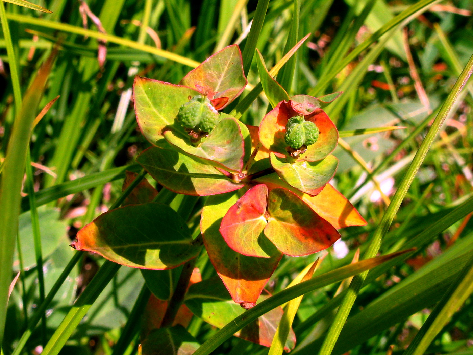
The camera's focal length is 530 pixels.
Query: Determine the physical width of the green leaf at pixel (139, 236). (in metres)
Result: roughly 0.009 m
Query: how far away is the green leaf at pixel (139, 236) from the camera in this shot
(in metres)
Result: roughly 0.075 m
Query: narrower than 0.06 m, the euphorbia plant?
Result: yes
